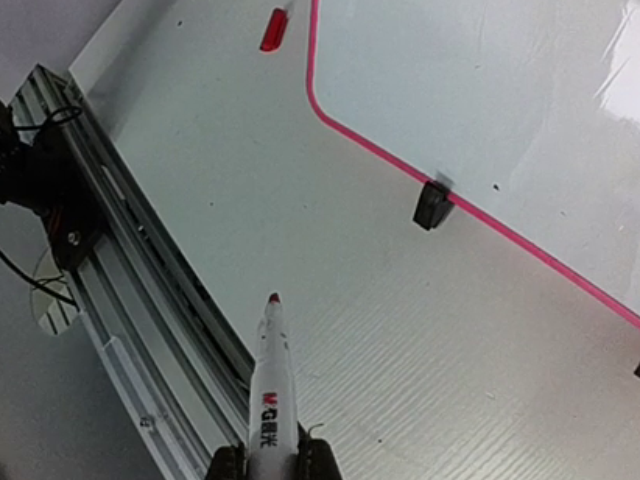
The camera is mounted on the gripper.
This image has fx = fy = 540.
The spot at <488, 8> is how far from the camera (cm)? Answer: The camera is 24.8 centimeters from the spot at <488, 8>.
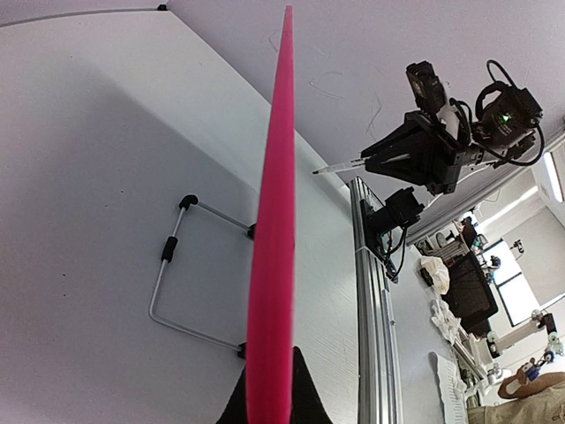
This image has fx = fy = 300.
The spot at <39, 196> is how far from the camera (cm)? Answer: The camera is 20.5 centimeters from the spot at <39, 196>.
